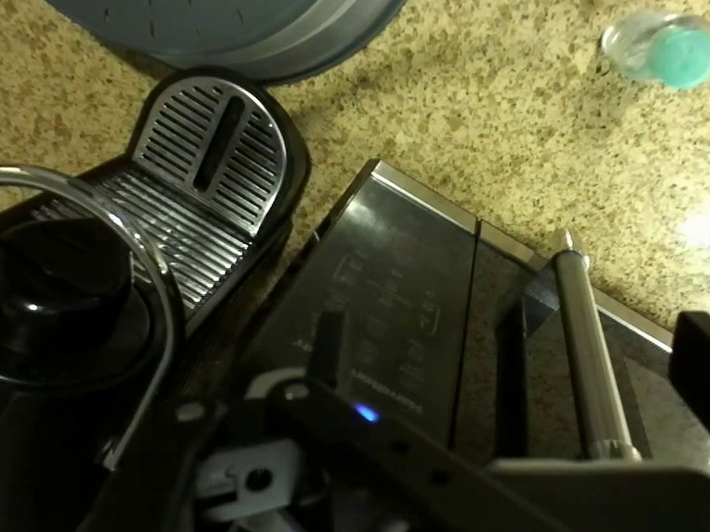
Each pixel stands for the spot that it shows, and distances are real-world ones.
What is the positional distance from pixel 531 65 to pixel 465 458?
249 millimetres

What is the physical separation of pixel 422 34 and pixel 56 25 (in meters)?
0.242

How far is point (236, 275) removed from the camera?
35.5 centimetres

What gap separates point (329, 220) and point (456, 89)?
14.0 cm

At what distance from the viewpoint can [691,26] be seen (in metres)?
0.237

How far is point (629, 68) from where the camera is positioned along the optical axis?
27.5 cm

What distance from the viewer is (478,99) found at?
368 millimetres

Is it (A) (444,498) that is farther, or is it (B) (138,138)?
(B) (138,138)

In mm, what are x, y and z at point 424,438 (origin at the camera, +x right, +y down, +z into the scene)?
(11, 28, 94)

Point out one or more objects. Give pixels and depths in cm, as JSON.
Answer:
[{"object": "vertical metal handle", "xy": [591, 350], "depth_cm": 23.5}, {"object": "control panel", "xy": [383, 284], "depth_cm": 26.2}, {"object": "black coffee maker", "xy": [41, 309], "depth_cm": 24.7}]

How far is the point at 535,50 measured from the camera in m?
0.349

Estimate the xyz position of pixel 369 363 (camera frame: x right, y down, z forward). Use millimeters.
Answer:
(6, 36, 216)

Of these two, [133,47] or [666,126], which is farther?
[666,126]

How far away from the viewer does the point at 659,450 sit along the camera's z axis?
0.873 feet

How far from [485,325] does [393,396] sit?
88mm

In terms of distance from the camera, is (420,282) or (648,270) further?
(648,270)

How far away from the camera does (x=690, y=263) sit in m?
0.381

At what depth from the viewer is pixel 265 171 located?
360mm
